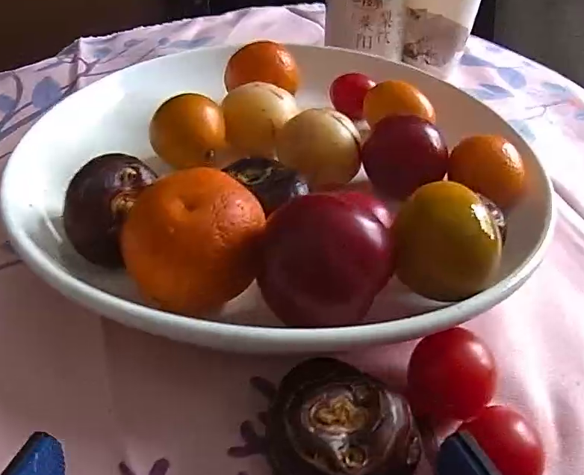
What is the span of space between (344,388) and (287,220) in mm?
49

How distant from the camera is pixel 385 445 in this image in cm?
10.8

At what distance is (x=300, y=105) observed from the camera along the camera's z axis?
0.288 m

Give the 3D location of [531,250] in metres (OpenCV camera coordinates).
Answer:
(0.087, 0.002, 0.152)

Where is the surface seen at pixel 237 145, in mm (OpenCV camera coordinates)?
(-27, -47, 229)

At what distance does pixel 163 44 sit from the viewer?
39.9cm

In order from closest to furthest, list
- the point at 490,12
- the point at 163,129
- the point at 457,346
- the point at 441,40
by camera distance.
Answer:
the point at 457,346 < the point at 163,129 < the point at 441,40 < the point at 490,12

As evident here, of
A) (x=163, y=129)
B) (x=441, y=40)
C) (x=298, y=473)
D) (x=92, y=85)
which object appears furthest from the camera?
(x=441, y=40)

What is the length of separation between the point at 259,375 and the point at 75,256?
8.0cm

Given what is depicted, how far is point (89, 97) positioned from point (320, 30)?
0.298 meters

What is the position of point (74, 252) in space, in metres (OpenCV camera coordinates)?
(-0.081, 0.004, 0.158)

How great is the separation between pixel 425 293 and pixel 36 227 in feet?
0.456

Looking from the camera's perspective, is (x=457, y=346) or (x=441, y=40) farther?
(x=441, y=40)

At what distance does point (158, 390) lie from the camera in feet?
0.445

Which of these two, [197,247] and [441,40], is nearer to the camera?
[197,247]

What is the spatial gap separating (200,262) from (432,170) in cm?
11.5

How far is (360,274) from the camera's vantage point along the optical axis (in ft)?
0.412

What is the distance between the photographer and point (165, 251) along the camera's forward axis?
13.1 cm

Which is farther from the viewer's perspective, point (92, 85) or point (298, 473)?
point (92, 85)

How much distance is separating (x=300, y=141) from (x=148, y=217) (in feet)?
0.304

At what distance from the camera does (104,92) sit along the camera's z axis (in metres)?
0.252

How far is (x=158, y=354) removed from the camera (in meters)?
0.146

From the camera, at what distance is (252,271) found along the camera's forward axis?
0.455 ft
